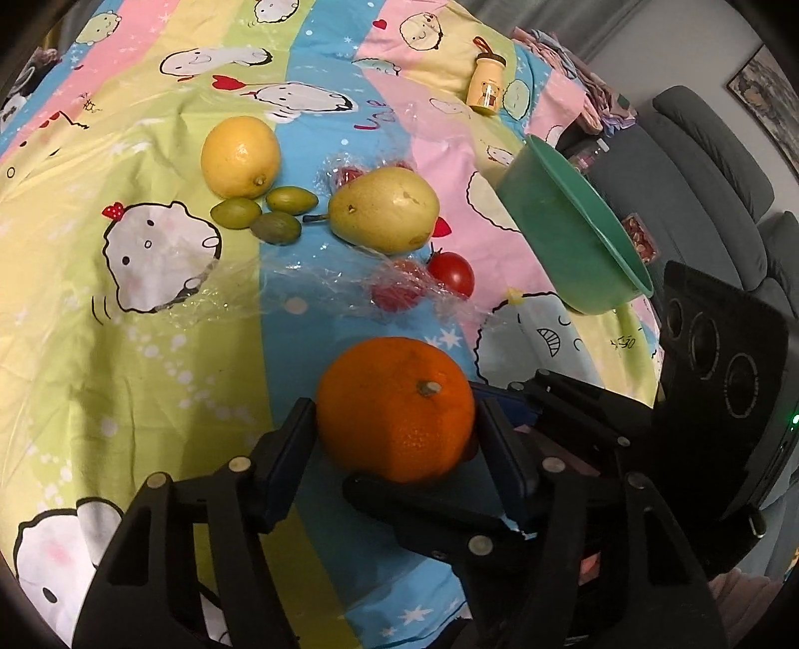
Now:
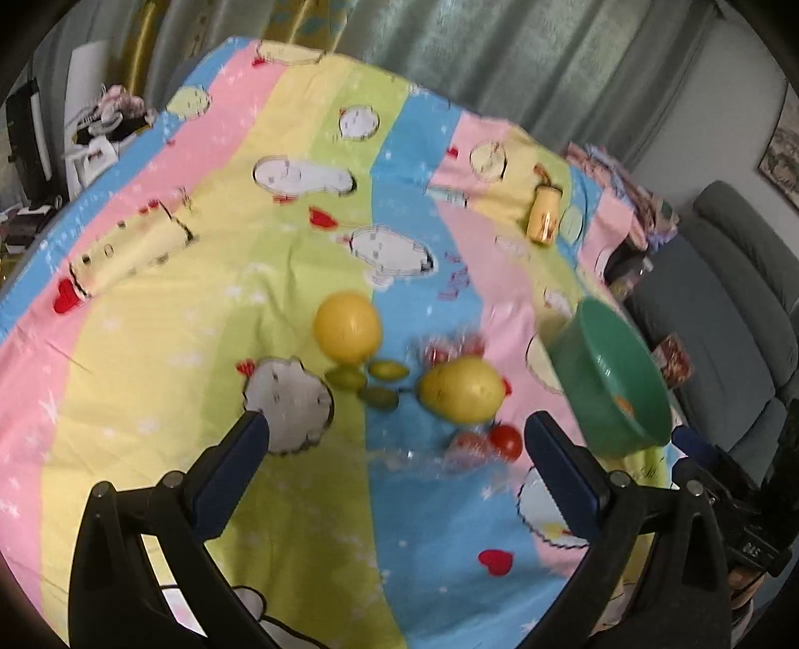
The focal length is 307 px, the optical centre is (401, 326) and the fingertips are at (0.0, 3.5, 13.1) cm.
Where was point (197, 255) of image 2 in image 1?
[87, 136]
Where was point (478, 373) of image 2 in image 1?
[400, 179]
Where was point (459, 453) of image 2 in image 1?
[384, 283]
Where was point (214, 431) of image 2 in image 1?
[71, 289]
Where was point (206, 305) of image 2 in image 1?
[89, 172]
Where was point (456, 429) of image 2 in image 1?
[380, 259]
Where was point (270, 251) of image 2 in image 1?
[161, 108]
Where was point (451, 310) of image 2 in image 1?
[370, 139]
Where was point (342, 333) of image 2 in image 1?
[228, 158]
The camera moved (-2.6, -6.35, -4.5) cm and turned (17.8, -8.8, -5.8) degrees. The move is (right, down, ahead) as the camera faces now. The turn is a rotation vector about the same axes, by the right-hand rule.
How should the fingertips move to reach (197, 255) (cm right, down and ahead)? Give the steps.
In image 1: (87, 136)
Lens distortion: too large to triangulate
Depth ≈ 22.1 cm
Right of the camera ≈ -17.9 cm
Down from the camera ≈ -6.2 cm
From the fingertips = (right, down, depth) − fingertips = (-17.9, -6.2, 22.1) − (0.0, 3.5, 13.1) = (-17.9, -9.7, 9.0) cm
Between the fingers? no
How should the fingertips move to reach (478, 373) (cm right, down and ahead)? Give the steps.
In image 1: (400, 179)
Lens distortion: too large to triangulate
Depth ≈ 21.6 cm
Right of the camera ≈ 5.6 cm
Down from the camera ≈ 3.4 cm
From the fingertips = (right, down, depth) − fingertips = (5.6, 3.4, 21.6) − (0.0, 3.5, 13.1) = (5.6, -0.1, 8.5) cm
Between the fingers? no
